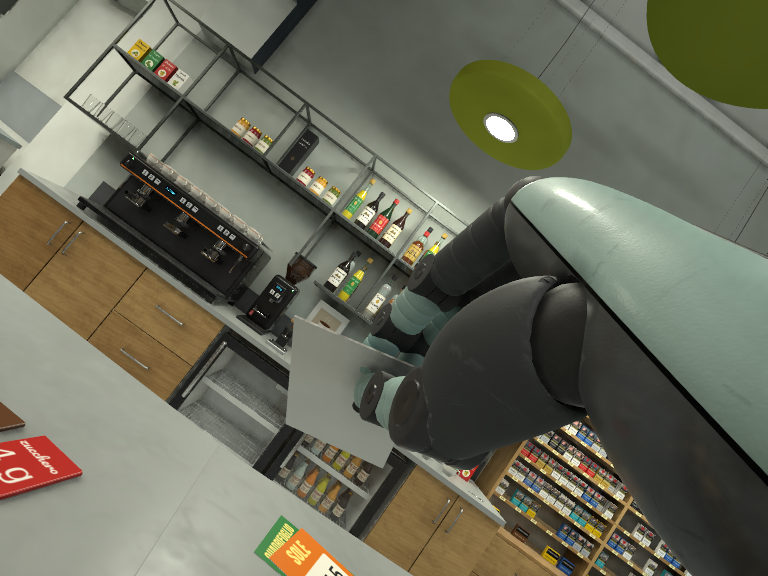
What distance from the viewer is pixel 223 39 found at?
2648 millimetres

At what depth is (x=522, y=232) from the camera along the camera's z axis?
0.327 ft

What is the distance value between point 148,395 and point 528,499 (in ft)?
9.186

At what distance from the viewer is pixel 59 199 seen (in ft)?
7.271

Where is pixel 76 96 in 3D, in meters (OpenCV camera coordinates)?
(-2.132, -1.327, 3.014)

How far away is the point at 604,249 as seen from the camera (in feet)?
0.243

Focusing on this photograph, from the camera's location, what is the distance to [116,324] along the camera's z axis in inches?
87.40

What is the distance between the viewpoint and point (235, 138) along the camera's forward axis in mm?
2627

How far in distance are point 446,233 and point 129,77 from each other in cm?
233.7

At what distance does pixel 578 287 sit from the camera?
7.6 cm

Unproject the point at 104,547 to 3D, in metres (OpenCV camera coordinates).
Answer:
(-0.159, 0.148, 0.248)

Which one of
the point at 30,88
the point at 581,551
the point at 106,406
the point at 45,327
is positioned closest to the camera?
the point at 106,406

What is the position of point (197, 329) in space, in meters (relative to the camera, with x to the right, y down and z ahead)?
(-0.968, 0.215, 2.256)

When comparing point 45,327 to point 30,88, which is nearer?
point 45,327

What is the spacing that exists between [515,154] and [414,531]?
2.108 meters

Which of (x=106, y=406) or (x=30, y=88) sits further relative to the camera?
(x=30, y=88)

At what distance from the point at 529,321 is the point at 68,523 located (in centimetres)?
29.5

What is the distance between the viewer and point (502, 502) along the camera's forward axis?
114.66 inches

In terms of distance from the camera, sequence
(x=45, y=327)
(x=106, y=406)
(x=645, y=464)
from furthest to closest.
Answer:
(x=45, y=327), (x=106, y=406), (x=645, y=464)

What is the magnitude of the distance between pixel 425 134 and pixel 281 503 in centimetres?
294.3

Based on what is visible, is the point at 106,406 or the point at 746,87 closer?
the point at 106,406

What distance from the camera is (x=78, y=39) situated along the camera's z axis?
359.4 cm

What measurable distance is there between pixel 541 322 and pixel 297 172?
3.039 meters
